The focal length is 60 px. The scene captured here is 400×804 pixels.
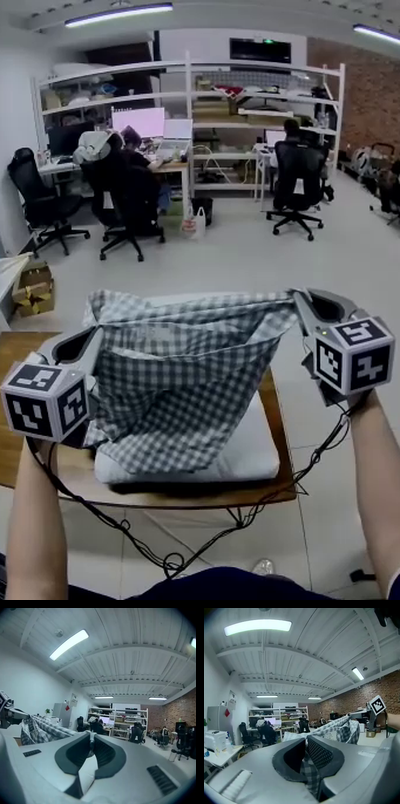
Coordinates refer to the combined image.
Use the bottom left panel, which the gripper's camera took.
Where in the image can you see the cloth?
(44,726)

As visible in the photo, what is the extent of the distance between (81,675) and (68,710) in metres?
1.60

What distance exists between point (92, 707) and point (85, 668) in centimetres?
267.8

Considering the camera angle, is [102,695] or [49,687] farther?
[102,695]

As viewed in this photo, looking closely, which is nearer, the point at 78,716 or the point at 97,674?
the point at 97,674

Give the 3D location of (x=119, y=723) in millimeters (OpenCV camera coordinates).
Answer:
(1265, 968, 3141)

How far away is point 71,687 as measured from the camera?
249.3cm

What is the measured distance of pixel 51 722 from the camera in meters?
1.02

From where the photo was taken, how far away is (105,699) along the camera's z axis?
173.85 inches

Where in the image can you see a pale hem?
(87, 769)

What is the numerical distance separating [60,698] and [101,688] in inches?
89.83

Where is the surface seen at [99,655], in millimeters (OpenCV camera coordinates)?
(68, -1435, 1347)

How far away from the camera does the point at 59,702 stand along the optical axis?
6.706ft

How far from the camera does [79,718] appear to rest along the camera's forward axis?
9.550 ft

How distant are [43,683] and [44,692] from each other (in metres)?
0.32

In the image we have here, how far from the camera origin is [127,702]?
3.80 metres

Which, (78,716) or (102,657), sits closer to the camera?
(102,657)

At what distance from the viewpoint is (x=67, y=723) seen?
188.3 cm

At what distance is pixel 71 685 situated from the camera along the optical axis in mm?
2532
